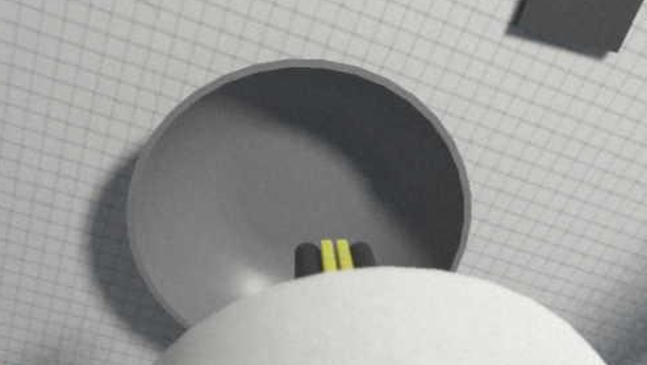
Between the bowl seen at [291, 182] and the spot at pixel [635, 310], the lens is nearest to the bowl seen at [291, 182].
From the viewpoint of this photo, the spot at pixel [530, 203] is 27 centimeters away.
From the lens, the spot at pixel [620, 48] is about 24 centimeters away.
The range from the camera to the spot at pixel [8, 224] is 26 centimeters.
The spot at pixel [342, 50] lies at a distance from the bowl seen at [291, 182] of about 7 centimeters.
From where the picture was taken, the spot at pixel [342, 50] is about 24 centimeters away.
